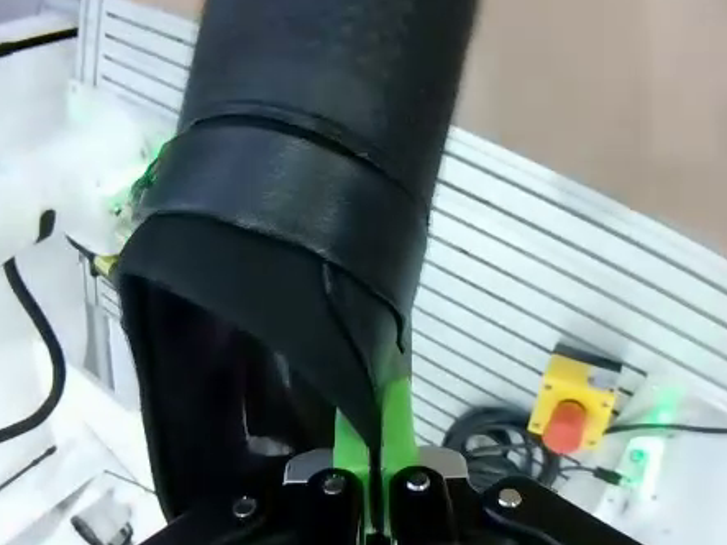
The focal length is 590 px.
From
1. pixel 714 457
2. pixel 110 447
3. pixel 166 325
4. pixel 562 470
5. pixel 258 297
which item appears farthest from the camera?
pixel 110 447

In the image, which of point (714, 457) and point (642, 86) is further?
point (714, 457)

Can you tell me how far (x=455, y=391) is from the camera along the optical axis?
68.0 cm

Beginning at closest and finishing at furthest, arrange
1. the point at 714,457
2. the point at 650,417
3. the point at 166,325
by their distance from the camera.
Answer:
1. the point at 166,325
2. the point at 714,457
3. the point at 650,417

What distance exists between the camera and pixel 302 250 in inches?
4.69

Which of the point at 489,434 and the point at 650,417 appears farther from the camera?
the point at 489,434

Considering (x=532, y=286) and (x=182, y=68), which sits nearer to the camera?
(x=532, y=286)

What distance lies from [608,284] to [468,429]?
23.7 centimetres

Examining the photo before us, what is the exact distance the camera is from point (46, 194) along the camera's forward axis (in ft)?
2.037

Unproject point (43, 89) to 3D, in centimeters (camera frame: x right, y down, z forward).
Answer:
(-55.1, -30.9, 89.2)

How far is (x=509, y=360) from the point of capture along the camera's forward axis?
2.043ft

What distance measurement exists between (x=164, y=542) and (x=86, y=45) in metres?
0.807

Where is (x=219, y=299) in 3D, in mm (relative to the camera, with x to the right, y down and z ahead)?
(-29, 5, 116)

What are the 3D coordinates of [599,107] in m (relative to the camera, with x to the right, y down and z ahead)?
(0.145, -0.100, 0.338)

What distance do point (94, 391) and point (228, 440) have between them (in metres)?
0.922

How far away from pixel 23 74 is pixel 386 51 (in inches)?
39.01

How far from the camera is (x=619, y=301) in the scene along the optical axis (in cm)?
53.0

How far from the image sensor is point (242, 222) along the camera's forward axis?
118 millimetres

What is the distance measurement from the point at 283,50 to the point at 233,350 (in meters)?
0.077

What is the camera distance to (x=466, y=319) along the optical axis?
0.627m

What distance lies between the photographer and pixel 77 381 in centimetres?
97.2

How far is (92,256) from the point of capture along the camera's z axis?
33.95 inches

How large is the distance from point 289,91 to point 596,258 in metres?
0.463
